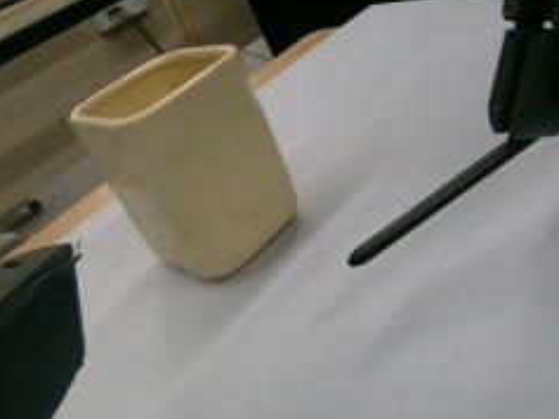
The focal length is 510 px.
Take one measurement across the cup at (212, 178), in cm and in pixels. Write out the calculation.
Actual size ≈ 13.3 cm
Opposite edges: (141, 67), (259, 251)
Size in the image = √((259 - 141)² + (251 - 67)²) = 219 px
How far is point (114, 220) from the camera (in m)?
0.413
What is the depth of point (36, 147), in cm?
139.7
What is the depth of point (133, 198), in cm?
28.3
